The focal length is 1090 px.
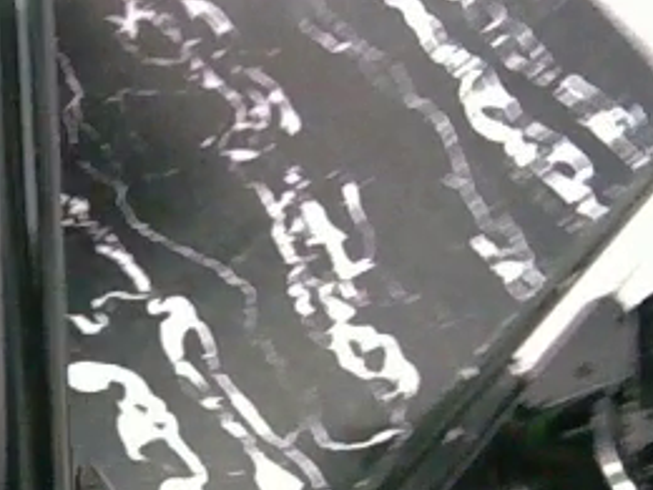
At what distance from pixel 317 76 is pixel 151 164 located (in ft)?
0.342

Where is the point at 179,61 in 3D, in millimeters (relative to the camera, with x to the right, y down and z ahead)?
(-65, -80, 485)

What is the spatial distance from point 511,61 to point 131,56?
0.691ft

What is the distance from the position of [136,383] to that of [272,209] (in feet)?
0.349

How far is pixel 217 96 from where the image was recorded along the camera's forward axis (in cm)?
48.9

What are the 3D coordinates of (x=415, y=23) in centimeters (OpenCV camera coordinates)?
(3.9, -10.7, 57.1)

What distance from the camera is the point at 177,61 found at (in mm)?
485

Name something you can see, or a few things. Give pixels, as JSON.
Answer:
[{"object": "black shaft", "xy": [8, 119]}]

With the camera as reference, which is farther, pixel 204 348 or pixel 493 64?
pixel 493 64

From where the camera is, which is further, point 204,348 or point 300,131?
point 300,131

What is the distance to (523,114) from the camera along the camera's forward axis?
0.585m

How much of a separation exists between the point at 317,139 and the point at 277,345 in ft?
0.343

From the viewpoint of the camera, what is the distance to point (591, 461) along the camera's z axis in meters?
0.446

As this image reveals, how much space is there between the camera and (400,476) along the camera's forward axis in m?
0.463

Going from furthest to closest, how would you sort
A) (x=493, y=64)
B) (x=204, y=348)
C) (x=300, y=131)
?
1. (x=493, y=64)
2. (x=300, y=131)
3. (x=204, y=348)

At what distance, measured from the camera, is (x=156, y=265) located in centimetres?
43.8

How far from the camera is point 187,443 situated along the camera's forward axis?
41.5cm

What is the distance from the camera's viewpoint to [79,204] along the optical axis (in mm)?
431
